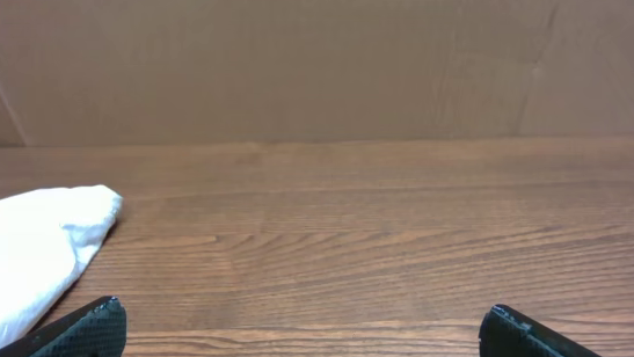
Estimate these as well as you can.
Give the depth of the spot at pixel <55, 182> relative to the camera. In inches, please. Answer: 19.6in
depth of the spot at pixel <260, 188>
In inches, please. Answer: 19.1in
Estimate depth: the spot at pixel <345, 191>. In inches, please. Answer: 18.9in
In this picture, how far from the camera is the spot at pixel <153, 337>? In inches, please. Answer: 11.2in
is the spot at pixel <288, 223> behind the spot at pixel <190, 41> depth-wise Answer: No
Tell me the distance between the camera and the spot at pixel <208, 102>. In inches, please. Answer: 22.6in
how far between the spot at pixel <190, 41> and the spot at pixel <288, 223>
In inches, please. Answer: 11.9in
